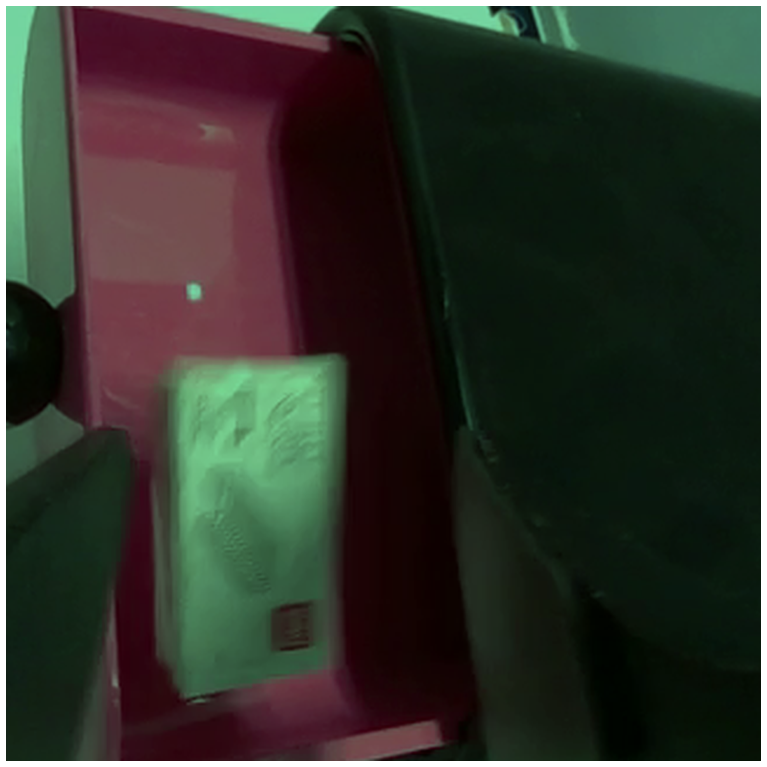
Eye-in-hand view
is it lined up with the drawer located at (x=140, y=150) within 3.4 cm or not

Nope

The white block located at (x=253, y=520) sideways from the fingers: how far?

0.7 cm left

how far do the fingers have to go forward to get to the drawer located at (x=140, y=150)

10.8 cm

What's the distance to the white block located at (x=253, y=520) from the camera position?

16.5 cm

